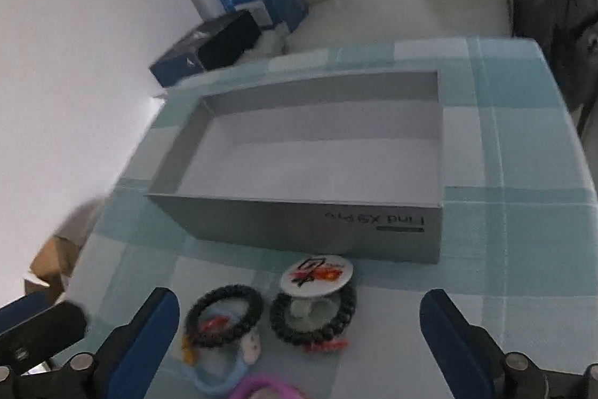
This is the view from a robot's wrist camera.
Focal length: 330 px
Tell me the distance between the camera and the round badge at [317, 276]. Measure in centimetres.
18.1cm.
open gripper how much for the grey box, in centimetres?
11.5cm.
